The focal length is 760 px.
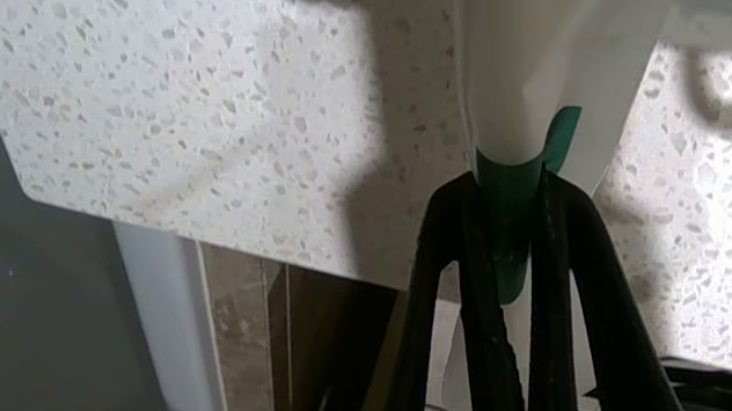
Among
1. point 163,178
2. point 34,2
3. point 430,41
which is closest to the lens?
point 430,41

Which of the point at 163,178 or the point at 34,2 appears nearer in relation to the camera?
the point at 34,2

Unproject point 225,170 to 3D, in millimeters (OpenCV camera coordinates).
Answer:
(-44, -11, 248)

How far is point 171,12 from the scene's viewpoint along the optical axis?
0.211 m

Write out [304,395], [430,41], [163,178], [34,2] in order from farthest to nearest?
1. [304,395]
2. [163,178]
3. [34,2]
4. [430,41]

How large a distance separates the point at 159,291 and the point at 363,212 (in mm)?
521

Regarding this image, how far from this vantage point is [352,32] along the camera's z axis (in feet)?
0.654

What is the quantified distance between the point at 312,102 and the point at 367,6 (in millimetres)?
37

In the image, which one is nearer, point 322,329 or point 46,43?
point 46,43

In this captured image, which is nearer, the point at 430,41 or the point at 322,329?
the point at 430,41

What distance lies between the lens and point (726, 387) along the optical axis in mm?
389

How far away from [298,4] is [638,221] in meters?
0.114

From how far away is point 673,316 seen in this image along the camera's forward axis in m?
0.239

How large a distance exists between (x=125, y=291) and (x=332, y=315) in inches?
14.27

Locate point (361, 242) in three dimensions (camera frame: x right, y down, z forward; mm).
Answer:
(-1, 13, 255)

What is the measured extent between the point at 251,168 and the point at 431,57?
0.076m

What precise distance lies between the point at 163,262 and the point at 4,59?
465 mm

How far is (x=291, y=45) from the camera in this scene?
0.208m

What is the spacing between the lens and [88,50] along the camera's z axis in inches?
9.01

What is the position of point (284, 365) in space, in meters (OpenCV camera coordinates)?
(-0.093, 0.187, 0.887)

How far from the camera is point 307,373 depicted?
103.1cm

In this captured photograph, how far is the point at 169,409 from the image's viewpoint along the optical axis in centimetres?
91.5

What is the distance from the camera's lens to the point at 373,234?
250 mm
